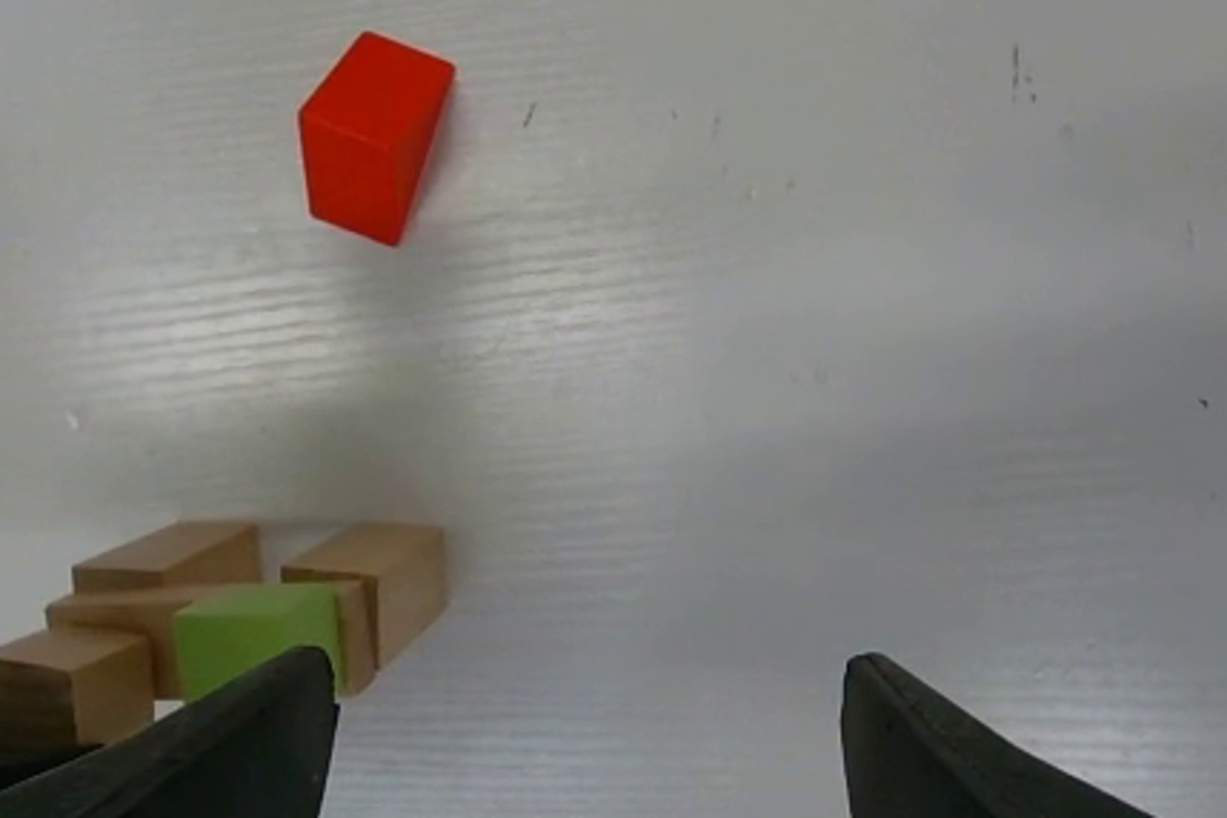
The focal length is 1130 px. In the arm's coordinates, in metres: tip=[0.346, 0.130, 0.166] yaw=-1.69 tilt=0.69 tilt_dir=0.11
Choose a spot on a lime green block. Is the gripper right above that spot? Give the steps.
Lime green block: pixel (247, 624)
Where the gripper would land: (709, 492)
Error right in the image ≈ -0.082 m
Error up in the image ≈ -0.015 m
Image right, in the arm's axes = (cos(yaw), sin(yaw)) = (cos(-1.69), sin(-1.69)) = (-0.119, -0.993)
Image up, in the arm's axes = (-sin(yaw), cos(yaw)) = (0.993, -0.119)
Move = error right * image right + error up * image up = -0.082 * (-0.119, -0.993) + (-0.015) * (0.993, -0.119) = (-0.005, 0.083) m
Goal = tip + move = (0.346, 0.130) + (-0.005, 0.083) = (0.341, 0.213) m
Distance to move = sqrt((-0.005)^2 + 0.083^2) = 0.083 m
Lined up (within 0.02 m)? 0.083 >= 0.02, so no
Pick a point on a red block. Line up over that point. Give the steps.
Red block: pixel (367, 118)
Where the gripper would land: (709, 492)
Error right in the image ≈ -0.079 m
Error up in the image ≈ 0.091 m
Image right, in the arm's axes = (cos(yaw), sin(yaw)) = (cos(-1.69), sin(-1.69)) = (-0.119, -0.993)
Image up, in the arm's axes = (-sin(yaw), cos(yaw)) = (0.993, -0.119)
Move = error right * image right + error up * image up = -0.079 * (-0.119, -0.993) + 0.091 * (0.993, -0.119) = (0.100, 0.068) m
Goal = tip + move = (0.346, 0.130) + (0.100, 0.068) = (0.446, 0.198) m
Distance to move = sqrt(0.100^2 + 0.068^2) = 0.121 m
Lined up to begin with (within 0.02 m)? 0.121 >= 0.02, so no
